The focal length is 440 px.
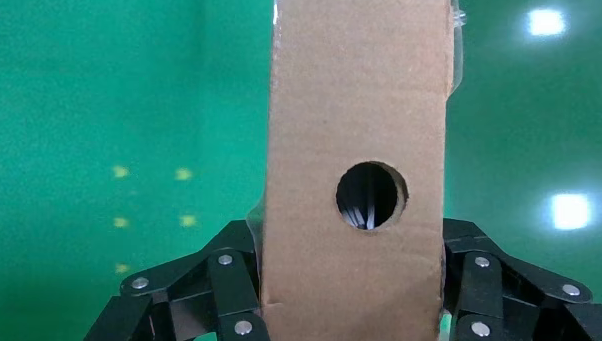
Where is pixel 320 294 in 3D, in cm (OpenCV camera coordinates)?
(0.5, 3.4, 11.9)

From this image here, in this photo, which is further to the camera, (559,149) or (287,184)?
(559,149)

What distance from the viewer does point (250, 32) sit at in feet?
1.979

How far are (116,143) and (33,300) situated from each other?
0.655 ft

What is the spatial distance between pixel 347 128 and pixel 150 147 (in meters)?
0.472

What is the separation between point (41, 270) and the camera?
1.647ft

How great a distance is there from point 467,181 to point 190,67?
1.342 ft

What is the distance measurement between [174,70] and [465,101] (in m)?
0.411

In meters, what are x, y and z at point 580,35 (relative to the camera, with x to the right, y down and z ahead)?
(0.458, -0.222, 0.697)

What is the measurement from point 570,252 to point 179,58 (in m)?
0.611

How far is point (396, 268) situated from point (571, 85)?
27.69 inches

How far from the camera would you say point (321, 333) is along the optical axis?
0.388 feet

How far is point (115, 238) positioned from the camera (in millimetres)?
521

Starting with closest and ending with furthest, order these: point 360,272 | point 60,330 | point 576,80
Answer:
point 360,272
point 60,330
point 576,80

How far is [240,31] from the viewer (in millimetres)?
601

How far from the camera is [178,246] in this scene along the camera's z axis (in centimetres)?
52.9

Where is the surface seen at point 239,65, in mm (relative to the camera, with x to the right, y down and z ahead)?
(-80, -138, 591)

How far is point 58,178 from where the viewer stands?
0.528 metres

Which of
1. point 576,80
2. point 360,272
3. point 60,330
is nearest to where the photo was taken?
point 360,272

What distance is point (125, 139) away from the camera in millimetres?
549

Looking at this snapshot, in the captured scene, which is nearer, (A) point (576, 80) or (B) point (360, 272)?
(B) point (360, 272)

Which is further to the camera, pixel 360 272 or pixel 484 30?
pixel 484 30

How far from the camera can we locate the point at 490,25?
674mm
